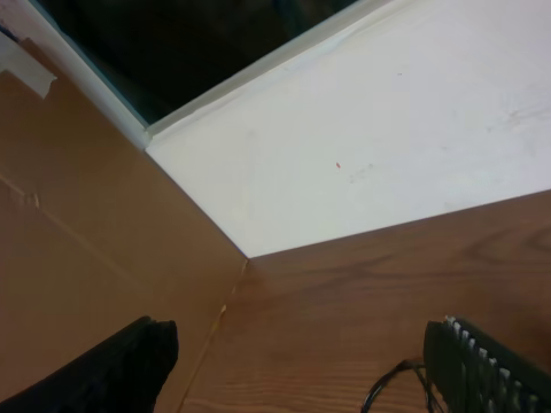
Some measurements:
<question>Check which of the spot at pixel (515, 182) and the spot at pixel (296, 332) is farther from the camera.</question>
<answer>The spot at pixel (296, 332)</answer>
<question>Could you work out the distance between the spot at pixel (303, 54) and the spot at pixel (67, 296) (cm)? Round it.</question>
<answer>52 cm</answer>
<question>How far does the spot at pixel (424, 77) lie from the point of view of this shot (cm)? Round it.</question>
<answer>50 cm</answer>
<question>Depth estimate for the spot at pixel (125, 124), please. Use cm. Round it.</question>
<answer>76 cm</answer>
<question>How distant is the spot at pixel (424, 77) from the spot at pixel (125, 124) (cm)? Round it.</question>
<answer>56 cm</answer>
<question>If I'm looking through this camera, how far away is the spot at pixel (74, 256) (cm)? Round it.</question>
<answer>62 cm</answer>
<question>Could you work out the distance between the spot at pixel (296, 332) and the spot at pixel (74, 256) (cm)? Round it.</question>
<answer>39 cm</answer>
